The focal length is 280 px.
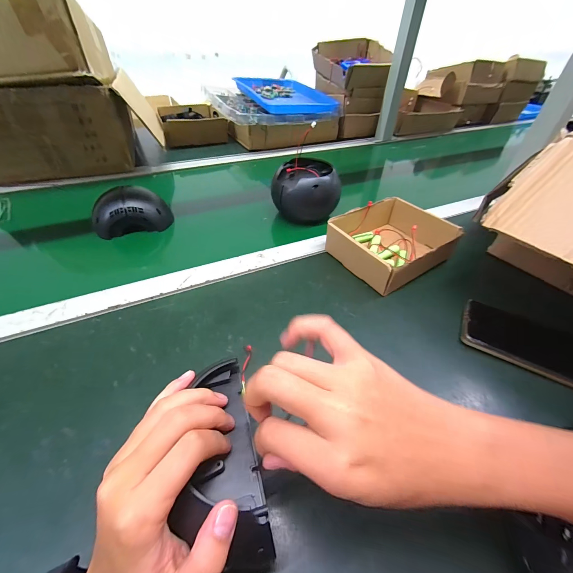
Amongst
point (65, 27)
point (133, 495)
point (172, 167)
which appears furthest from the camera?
point (172, 167)

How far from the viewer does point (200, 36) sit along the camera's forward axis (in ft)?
5.89

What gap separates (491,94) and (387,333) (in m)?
1.20

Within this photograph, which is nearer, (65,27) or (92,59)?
(65,27)

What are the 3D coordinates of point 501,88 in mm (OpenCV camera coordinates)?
(786, -725, 1007)

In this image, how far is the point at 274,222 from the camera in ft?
1.83

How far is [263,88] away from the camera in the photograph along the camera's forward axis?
3.025 feet

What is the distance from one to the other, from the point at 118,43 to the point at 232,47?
69.4cm

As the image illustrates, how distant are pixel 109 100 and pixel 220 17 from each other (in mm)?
1825

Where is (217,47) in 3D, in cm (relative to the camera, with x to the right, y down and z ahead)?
(-46.5, -160.2, 184.8)

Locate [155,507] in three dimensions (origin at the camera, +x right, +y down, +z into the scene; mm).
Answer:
(-64, 108, 135)

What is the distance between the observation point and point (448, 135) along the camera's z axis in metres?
1.07

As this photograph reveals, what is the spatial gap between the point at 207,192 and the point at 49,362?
2.215ft

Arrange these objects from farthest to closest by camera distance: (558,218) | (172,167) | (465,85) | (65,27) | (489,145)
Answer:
(489,145)
(465,85)
(172,167)
(65,27)
(558,218)

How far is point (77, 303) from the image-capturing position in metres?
0.37

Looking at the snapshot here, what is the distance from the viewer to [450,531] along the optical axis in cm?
22.1

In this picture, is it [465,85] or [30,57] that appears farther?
[465,85]

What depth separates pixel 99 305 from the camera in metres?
0.37

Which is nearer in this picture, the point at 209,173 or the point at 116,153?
the point at 116,153

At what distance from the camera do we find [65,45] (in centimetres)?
51.0

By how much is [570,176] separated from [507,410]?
10.67 inches

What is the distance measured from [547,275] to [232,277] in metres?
0.47

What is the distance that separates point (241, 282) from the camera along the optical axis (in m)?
0.40
